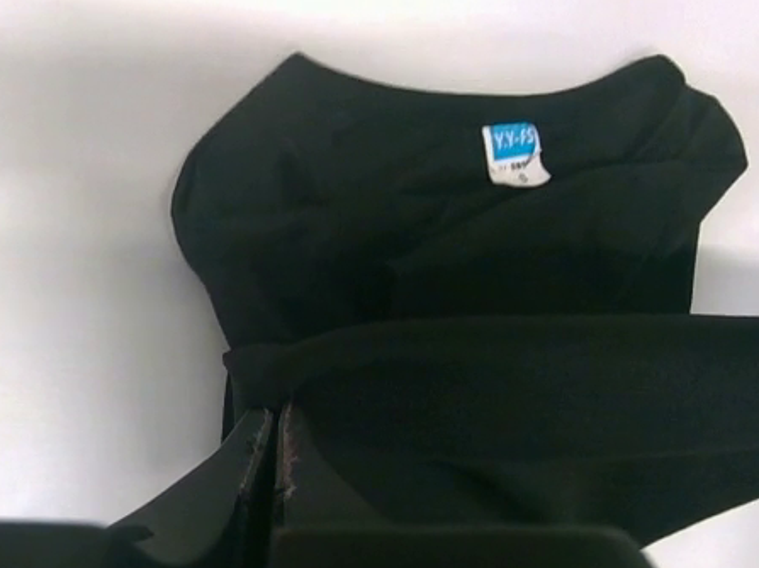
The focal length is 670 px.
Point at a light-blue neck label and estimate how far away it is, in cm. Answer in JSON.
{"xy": [517, 150], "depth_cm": 26.0}
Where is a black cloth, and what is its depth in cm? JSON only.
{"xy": [440, 258], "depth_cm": 25.3}
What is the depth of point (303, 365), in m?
0.158
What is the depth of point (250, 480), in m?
0.097
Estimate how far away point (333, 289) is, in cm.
23.9
